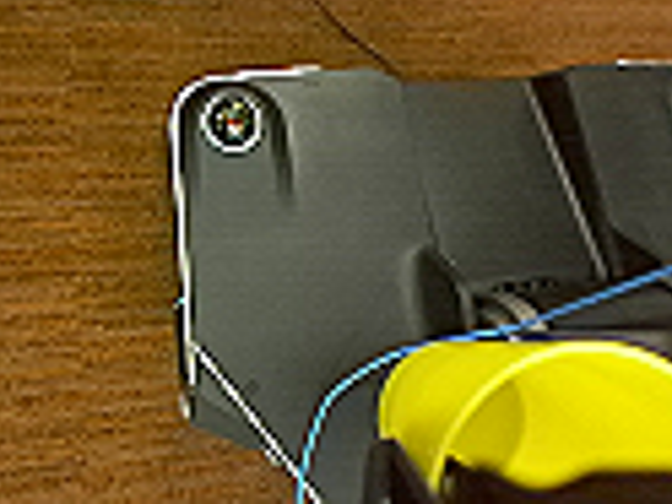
How far back from the lens is point (219, 279) in centimeters?
41.8 cm

Say whether point (67, 89) sits closer to the lens than point (284, 165) does.
nope

point (647, 138) or point (555, 468) nearer to camera
point (555, 468)

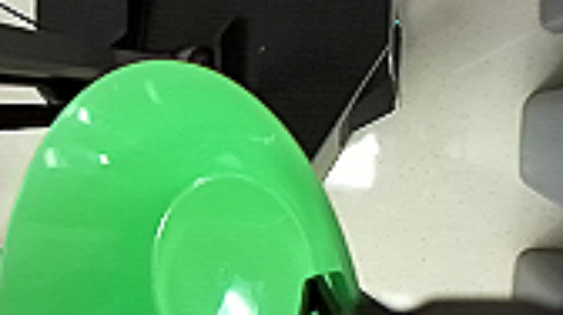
How far back from the lens is point (340, 175) in centimeters?
73.6 cm

Say whether point (350, 199) sits closer to the lens than the green bowl seen at (169, 202) does.
nope

point (256, 108) or point (279, 31) nearer to camera
point (256, 108)

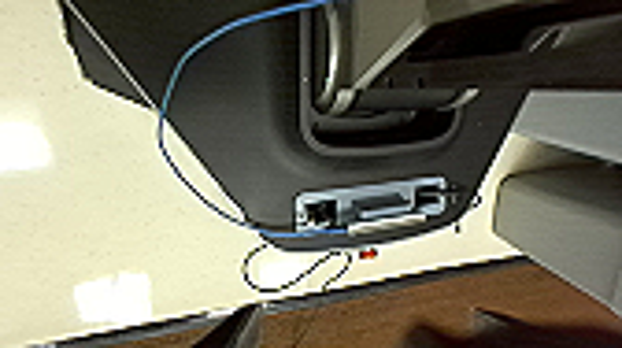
How far back from the lens is point (597, 24) in centimeters?
17.2 cm

Say whether point (349, 138) sits closer to the lens than point (98, 246) does.
yep

point (290, 194) or point (460, 286) nearer to camera
point (290, 194)

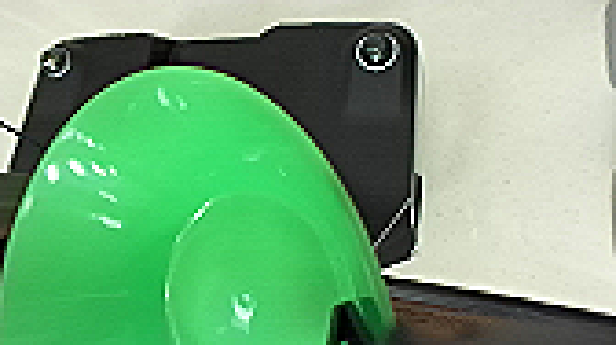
How far back from the lens is point (133, 126) in centimeters?
17.1 cm

Say whether point (309, 56) sits closer to the lens than the wide lime-green bowl seen at (188, 229) does.
nope

point (232, 152) or point (452, 45) nearer to camera
point (232, 152)

